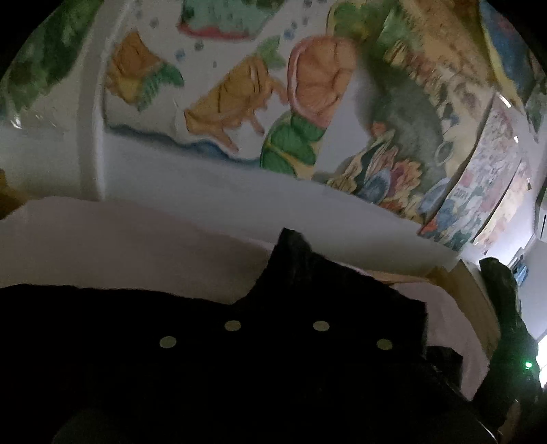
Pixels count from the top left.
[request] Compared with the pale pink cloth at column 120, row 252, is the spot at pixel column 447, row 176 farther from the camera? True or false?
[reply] true
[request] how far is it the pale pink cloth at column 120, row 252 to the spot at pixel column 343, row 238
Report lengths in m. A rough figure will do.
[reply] 0.29m
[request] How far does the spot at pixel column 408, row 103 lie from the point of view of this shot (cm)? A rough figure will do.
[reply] 18cm
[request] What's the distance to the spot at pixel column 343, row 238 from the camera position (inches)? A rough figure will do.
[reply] 12in
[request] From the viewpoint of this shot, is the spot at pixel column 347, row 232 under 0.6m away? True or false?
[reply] true
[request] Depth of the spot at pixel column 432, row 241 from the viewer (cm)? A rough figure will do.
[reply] 36cm
